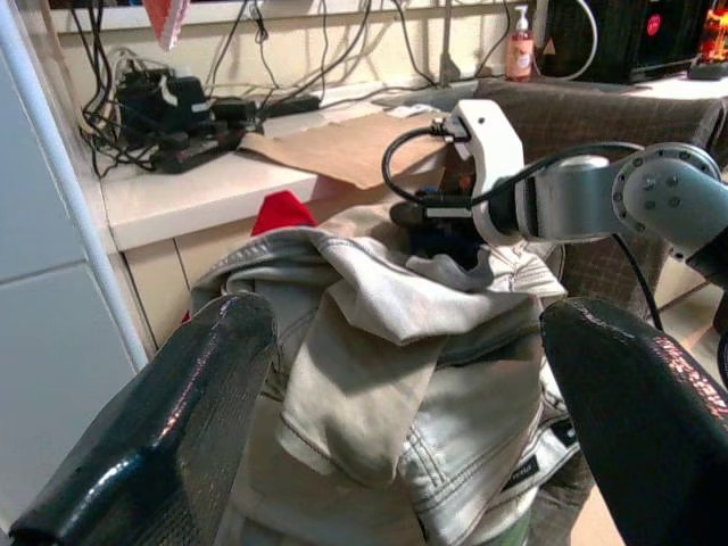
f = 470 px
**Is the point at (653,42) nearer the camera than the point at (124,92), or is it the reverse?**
The point at (124,92).

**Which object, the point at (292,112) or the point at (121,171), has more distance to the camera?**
The point at (292,112).

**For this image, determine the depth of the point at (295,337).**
About 12.0 inches.

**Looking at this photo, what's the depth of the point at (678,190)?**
About 10.3 inches.

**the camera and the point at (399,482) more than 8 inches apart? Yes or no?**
Yes.

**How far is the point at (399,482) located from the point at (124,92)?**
About 29.5 inches.

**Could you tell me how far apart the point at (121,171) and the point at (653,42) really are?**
About 44.3 inches.

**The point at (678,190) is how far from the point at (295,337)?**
About 9.6 inches.

